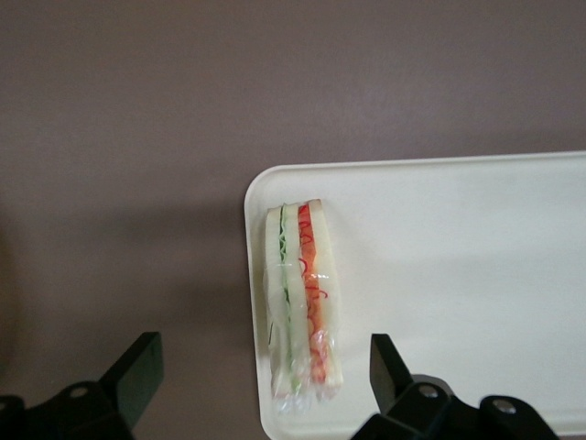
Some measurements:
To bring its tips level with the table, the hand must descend 5.8 in.
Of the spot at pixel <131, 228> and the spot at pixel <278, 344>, the spot at pixel <131, 228> is lower.
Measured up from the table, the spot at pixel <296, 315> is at 2.9 in.
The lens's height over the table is 11.8 in.
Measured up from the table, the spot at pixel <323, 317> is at 2.9 in.
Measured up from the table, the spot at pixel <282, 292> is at 2.4 in.
